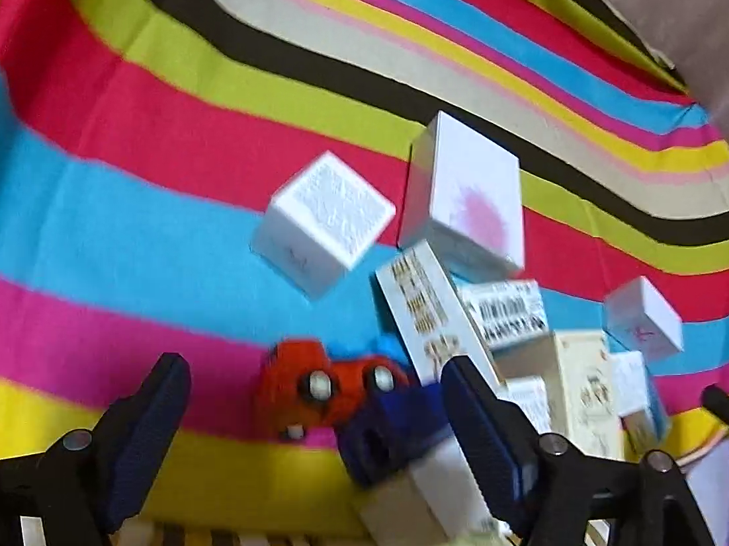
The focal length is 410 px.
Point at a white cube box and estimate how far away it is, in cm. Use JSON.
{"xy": [324, 222], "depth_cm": 15.8}
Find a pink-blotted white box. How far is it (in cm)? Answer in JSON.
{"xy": [466, 195], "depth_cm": 20.5}
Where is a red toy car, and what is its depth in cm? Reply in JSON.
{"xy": [313, 387], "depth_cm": 12.9}
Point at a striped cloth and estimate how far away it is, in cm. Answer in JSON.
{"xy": [122, 202], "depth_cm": 17.1}
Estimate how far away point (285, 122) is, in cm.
23.2
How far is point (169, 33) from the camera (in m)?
0.21
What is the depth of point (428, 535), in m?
0.11
